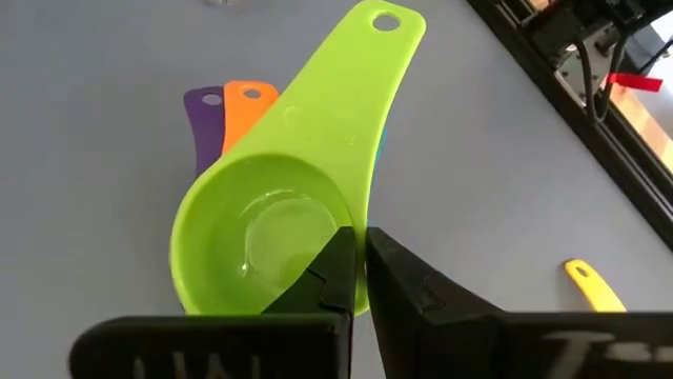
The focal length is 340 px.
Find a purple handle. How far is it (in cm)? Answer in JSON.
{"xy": [204, 112], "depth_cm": 17.2}
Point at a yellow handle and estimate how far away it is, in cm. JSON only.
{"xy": [606, 303], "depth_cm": 28.5}
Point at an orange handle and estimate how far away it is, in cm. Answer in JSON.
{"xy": [250, 96], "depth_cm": 17.4}
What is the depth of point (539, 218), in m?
0.314
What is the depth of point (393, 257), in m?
0.082
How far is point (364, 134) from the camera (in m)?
0.115
